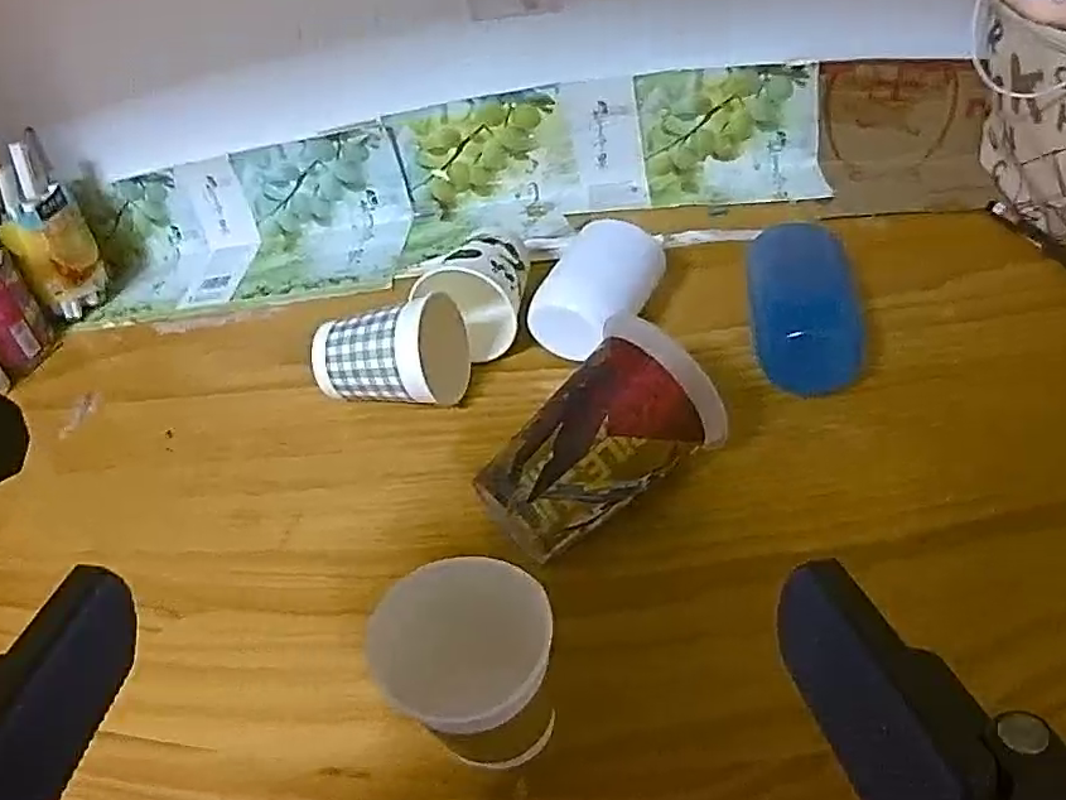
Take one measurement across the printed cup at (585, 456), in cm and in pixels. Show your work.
True size ≈ 12.3 cm
Edge pixels: (507, 537), (687, 352)
Apparent size = √((687 − 507)² + (537 − 352)²) = 258 px
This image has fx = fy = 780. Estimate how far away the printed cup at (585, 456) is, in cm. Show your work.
Distance = focal length × true size ÷ apparent size = 780 × 12.3 ÷ 258 = 37.2 cm
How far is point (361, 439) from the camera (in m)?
0.492
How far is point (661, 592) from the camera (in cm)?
35.8
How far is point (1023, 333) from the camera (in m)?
0.417
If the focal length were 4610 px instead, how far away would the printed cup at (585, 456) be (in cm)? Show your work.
Distance = focal length × true size ÷ apparent size = 4610 × 12.3 ÷ 258 = 219.8 cm
